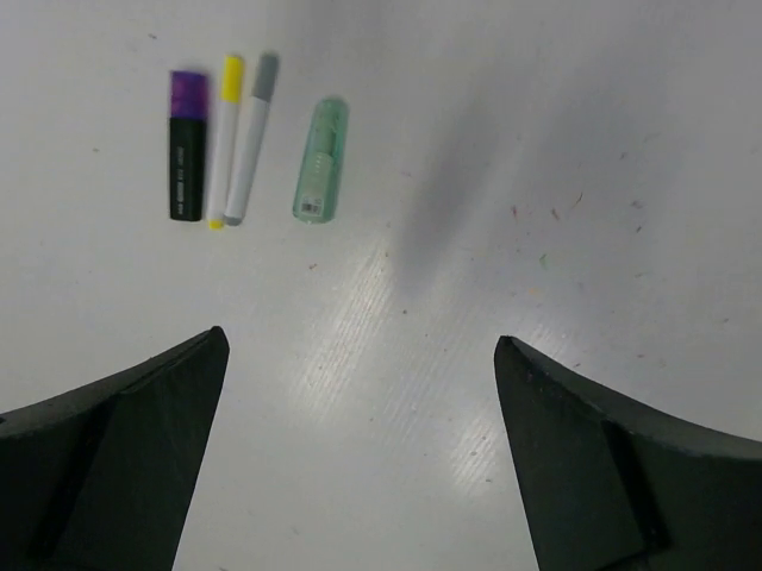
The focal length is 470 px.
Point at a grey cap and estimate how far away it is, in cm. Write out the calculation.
Pixel: (268, 64)
Opposite edges: (261, 99), (271, 52)
Apparent span = √((271 - 261)² + (99 - 52)²) = 48 px
Actual span ≈ 3.3 cm
Depth = focal length × actual span / apparent span = 470 × 3.3 / 48 = 32.3 cm
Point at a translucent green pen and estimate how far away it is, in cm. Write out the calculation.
Pixel: (316, 196)
Opposite edges: (311, 223), (333, 97)
Apparent span = √((333 - 311)² + (223 - 97)²) = 128 px
Actual span ≈ 8.9 cm
Depth = focal length × actual span / apparent span = 470 × 8.9 / 128 = 32.7 cm
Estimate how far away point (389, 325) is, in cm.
34.4
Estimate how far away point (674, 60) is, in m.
0.290
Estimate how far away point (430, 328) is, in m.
0.340
